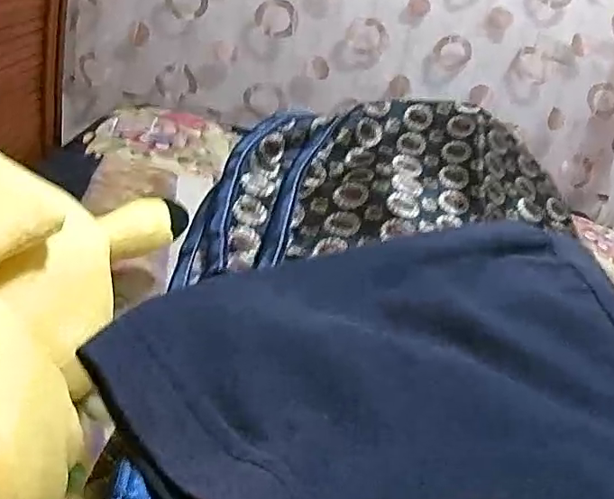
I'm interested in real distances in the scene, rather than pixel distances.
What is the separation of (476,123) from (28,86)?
912 mm

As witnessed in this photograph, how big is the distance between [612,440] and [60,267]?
42.2cm

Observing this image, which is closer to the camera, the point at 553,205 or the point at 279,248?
the point at 279,248

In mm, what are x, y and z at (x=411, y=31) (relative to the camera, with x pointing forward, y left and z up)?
(1825, -354, 778)

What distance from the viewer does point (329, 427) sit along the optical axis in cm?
12.8

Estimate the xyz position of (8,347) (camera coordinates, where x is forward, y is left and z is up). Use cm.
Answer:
(35.9, 21.6, -6.1)

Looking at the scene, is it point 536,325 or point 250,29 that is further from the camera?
point 250,29

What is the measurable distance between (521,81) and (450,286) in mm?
1935

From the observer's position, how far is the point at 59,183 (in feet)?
2.907

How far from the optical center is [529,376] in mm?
161

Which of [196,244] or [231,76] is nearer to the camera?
[196,244]

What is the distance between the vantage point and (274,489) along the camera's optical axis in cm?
10.8

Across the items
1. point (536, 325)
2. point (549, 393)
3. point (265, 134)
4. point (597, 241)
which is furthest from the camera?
point (597, 241)

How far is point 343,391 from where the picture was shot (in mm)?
137

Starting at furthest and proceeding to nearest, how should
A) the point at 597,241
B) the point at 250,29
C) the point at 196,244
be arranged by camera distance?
the point at 250,29 → the point at 597,241 → the point at 196,244

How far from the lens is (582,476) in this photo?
0.407ft

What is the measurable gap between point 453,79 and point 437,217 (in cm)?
182.4

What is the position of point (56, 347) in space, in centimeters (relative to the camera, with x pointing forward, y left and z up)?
(40.3, 19.7, -6.9)

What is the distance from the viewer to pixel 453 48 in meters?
1.845

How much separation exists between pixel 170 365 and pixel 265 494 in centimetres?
4.5

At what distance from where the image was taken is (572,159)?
1949 mm

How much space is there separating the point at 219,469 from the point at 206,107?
1963 millimetres

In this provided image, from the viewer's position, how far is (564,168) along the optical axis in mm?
1963
